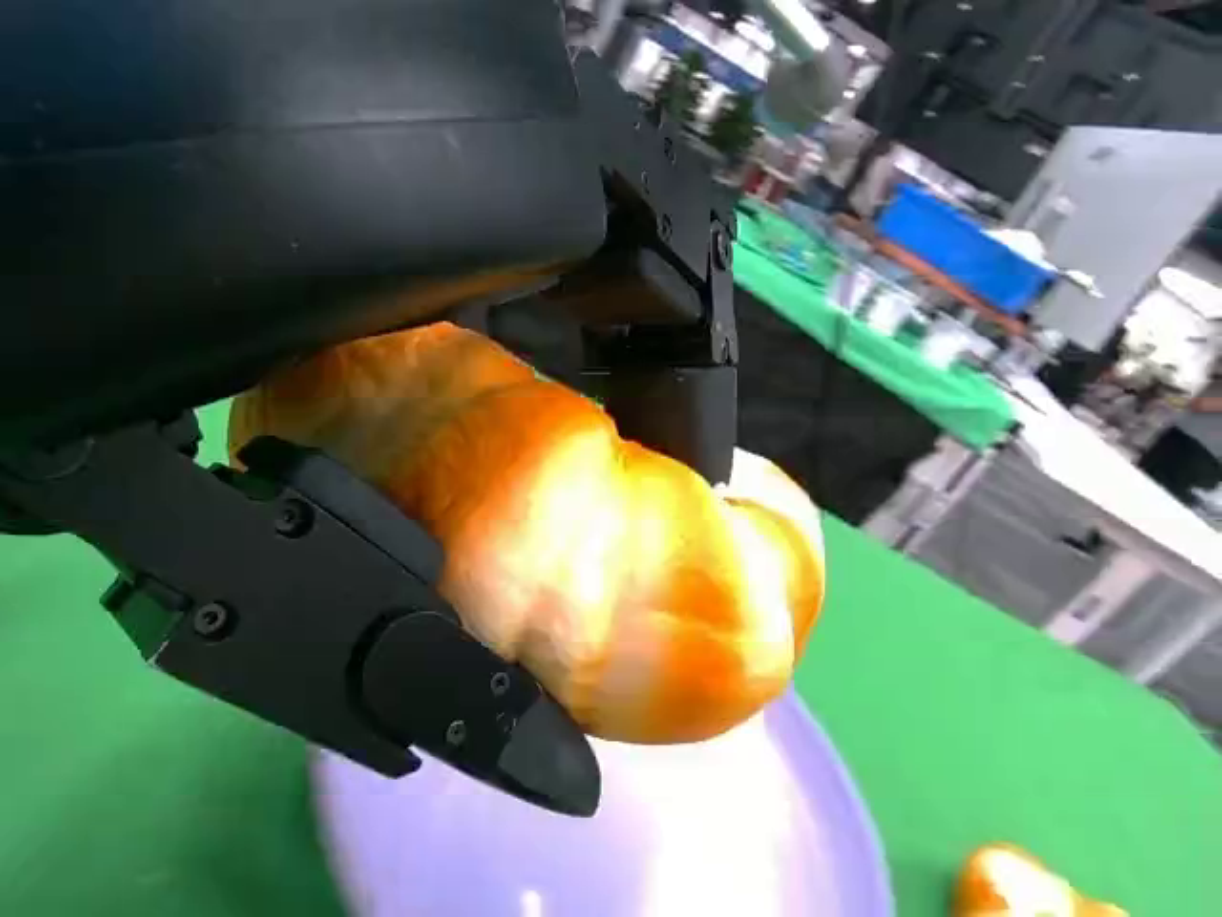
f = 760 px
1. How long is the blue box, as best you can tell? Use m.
About 0.24 metres.
